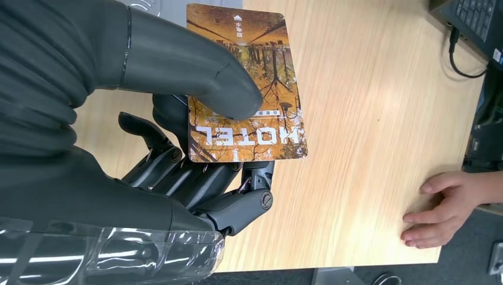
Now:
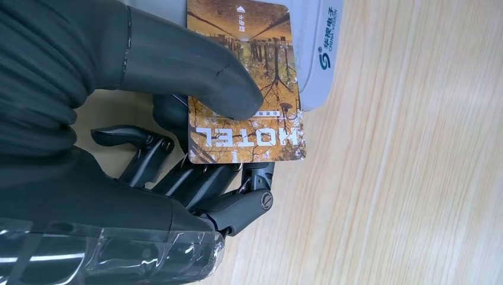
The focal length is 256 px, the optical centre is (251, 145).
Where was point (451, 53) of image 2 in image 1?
[330, 54]
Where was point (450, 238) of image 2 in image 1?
[329, 194]
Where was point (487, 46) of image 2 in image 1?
[356, 52]
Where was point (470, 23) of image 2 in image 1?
[343, 33]
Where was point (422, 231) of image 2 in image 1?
[308, 187]
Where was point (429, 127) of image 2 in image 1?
[313, 108]
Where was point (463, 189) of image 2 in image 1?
[339, 157]
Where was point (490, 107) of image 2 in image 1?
[358, 97]
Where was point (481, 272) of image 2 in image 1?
[350, 220]
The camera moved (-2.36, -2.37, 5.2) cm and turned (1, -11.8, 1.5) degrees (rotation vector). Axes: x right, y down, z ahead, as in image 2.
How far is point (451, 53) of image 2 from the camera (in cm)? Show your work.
In image 1: (330, 54)
Lens distortion: small
Without the rotation = (330, 54) rotated by (-1, 11.8, -1.5) degrees = (389, 48)
Disparity in x = 389 − 451 = -62 px
Pixels from centre = 389 − 251 = 138 px
Depth = (focal length × move right − pixels from centre × move ahead) ÷ disparity = (256 × (-2.36) − 138 × 5.2) ÷ (-62) = (-604.16 − 717.6) ÷ (-62) = -1321.76 ÷ (-62) = 21.3 cm
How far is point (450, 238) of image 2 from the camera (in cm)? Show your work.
In image 1: (329, 194)
Lens distortion: small
Without the rotation = (329, 194) rotated by (-1, 11.8, -1.5) degrees = (393, 200)
Disparity in x = 393 − 450 = -57 px
Pixels from centre = 393 − 251 = 142 px
Depth = (focal length × move right − pixels from centre × move ahead) ÷ disparity = (256 × (-2.36) − 142 × 5.2) ÷ (-57) = (-604.16 − 738.4) ÷ (-57) = -1342.56 ÷ (-57) = 23.6 cm
